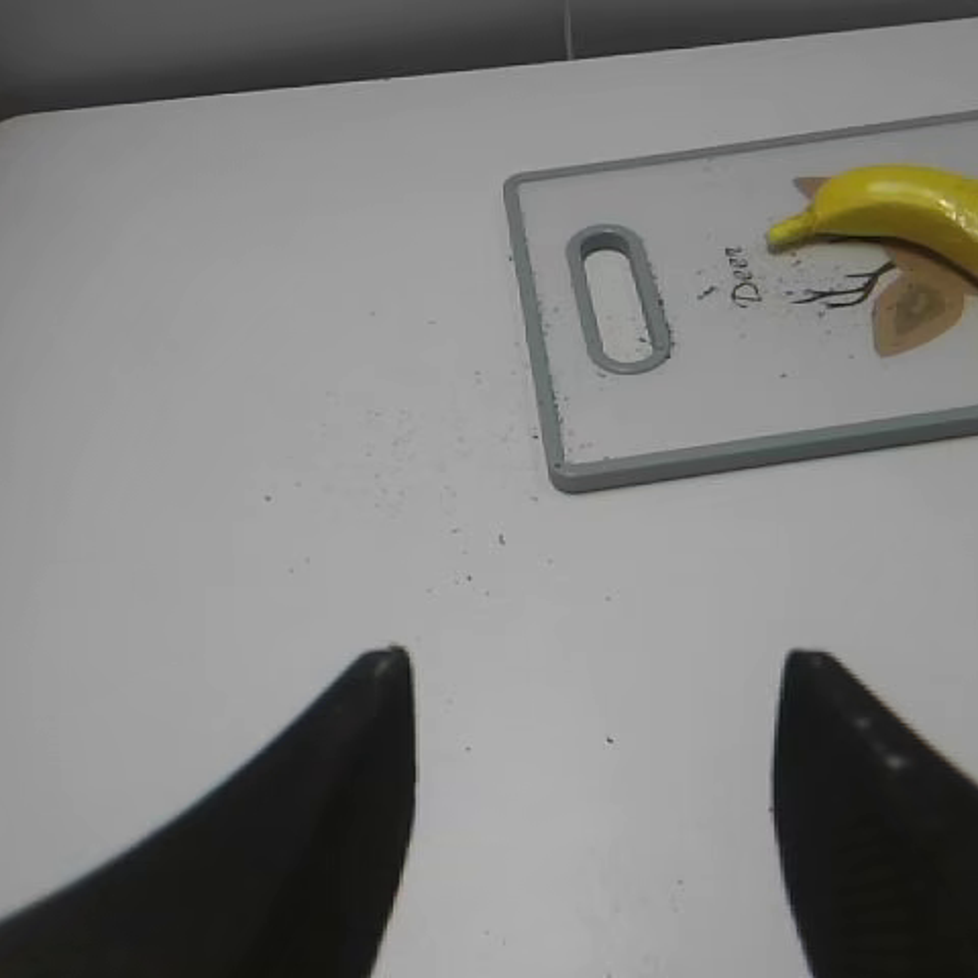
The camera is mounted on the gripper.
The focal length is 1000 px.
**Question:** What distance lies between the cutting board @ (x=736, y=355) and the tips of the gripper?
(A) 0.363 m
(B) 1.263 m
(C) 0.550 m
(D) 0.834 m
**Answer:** (A) 0.363 m

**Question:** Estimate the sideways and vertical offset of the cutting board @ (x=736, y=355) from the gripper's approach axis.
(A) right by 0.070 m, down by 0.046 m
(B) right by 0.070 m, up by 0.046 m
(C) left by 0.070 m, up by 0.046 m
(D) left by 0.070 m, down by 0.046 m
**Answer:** (A) right by 0.070 m, down by 0.046 m

